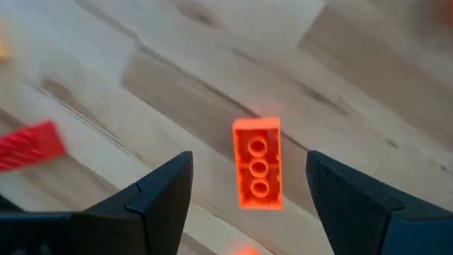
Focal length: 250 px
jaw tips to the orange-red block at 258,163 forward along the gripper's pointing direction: 4.5 centimetres
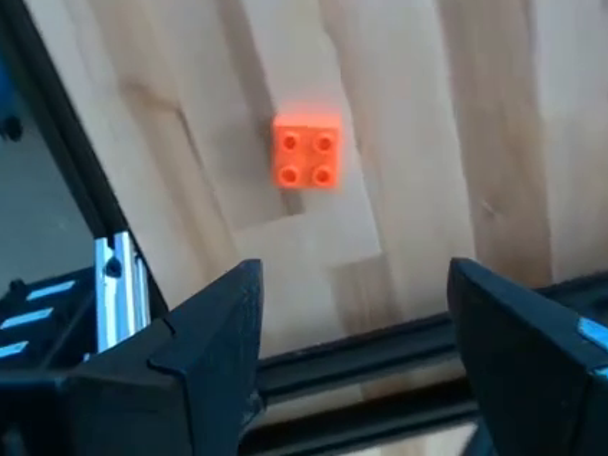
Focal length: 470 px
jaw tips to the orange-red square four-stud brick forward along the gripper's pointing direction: 12.1 centimetres
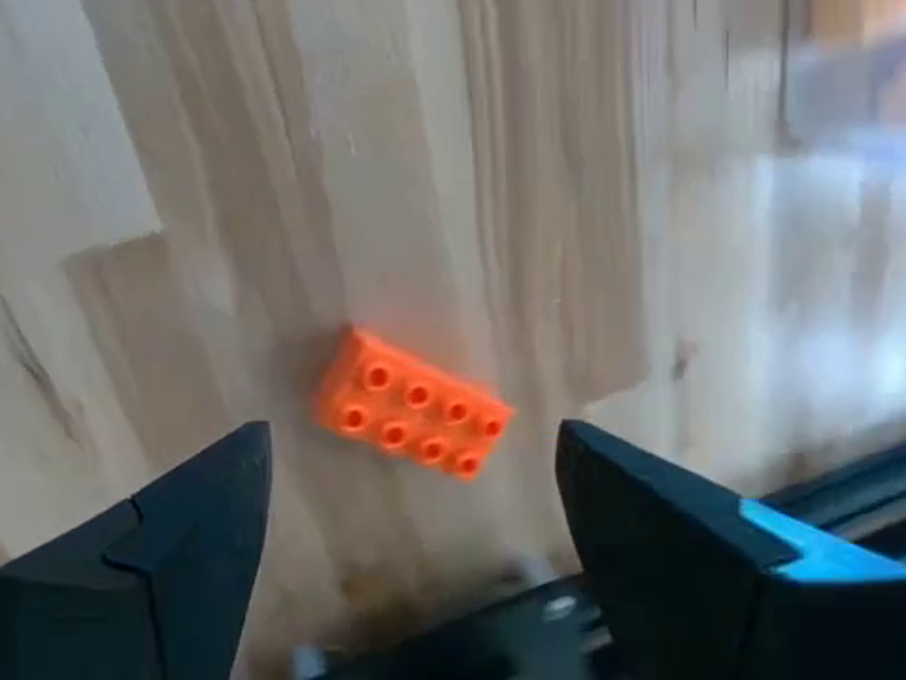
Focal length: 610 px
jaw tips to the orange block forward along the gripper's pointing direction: 9.2 centimetres
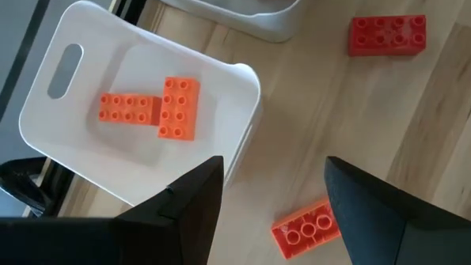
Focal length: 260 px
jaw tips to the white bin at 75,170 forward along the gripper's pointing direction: 9.2 centimetres
